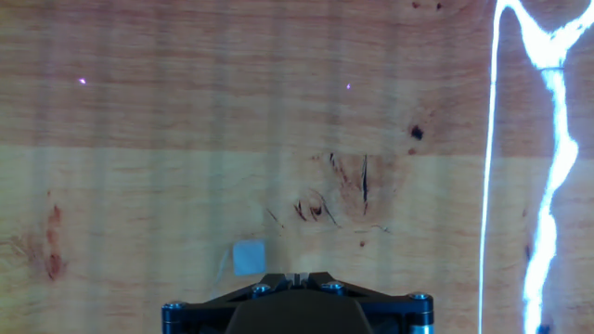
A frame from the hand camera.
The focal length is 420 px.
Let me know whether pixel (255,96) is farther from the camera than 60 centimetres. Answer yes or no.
No.
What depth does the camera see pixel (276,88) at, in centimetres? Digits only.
29.7
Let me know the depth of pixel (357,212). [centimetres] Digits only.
29.8
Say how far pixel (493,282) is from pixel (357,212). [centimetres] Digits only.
10.9
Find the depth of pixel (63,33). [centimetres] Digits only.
29.2
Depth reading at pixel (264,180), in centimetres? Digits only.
29.6
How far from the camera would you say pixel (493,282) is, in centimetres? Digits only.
30.0
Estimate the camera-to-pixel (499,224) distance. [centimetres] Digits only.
30.0
